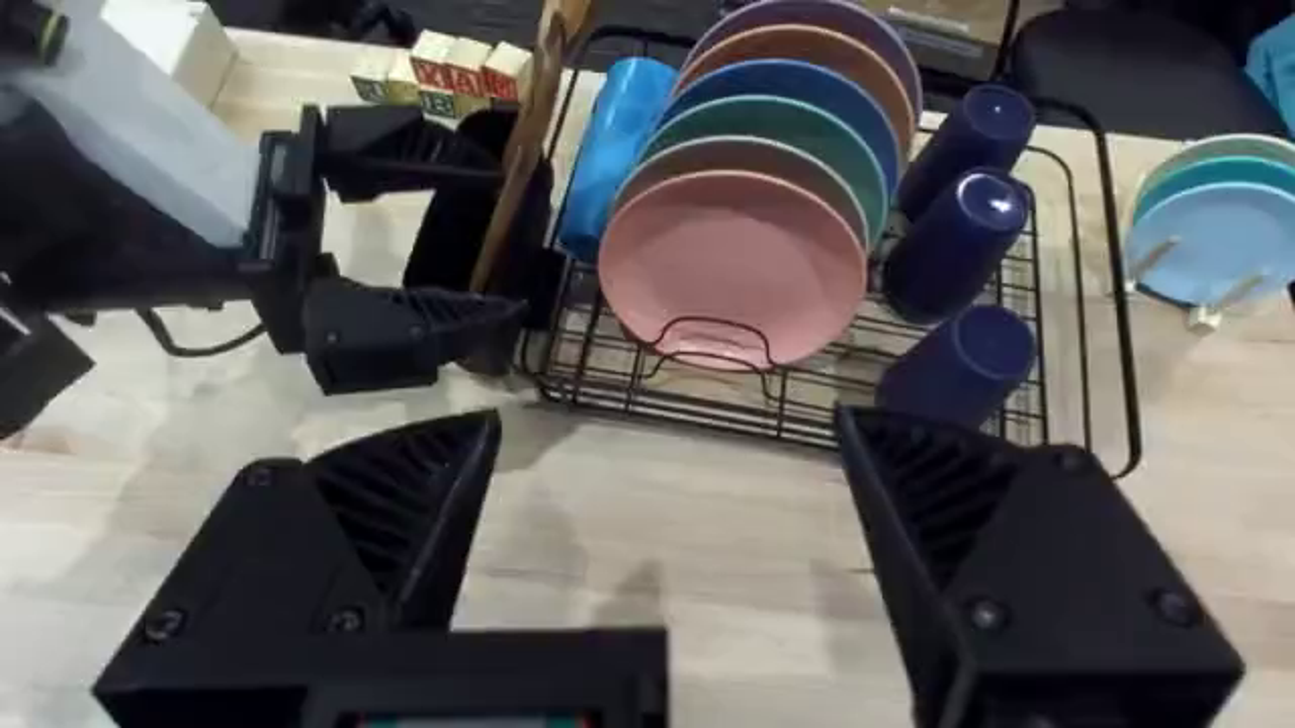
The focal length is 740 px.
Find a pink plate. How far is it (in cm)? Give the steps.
Location: (731, 259)
Opposite edges: (599, 269), (865, 269)
Apparent span = 865 - 599 = 266 px
Physical span ≈ 17.3 cm
Distance = focal length · physical span / apparent span = 740 · 17.3 / 266 = 48.1 cm
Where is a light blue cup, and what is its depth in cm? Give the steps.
Location: (632, 102)
Opposite edges: (567, 251), (649, 60)
Apparent span = √((649 - 567)² + (251 - 60)²) = 208 px
Physical span ≈ 16.2 cm
Distance = focal length · physical span / apparent span = 740 · 16.2 / 208 = 57.6 cm
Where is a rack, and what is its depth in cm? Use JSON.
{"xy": [599, 373], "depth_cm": 55.2}
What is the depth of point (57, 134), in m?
0.280
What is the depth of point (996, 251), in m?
0.494
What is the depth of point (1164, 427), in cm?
55.5
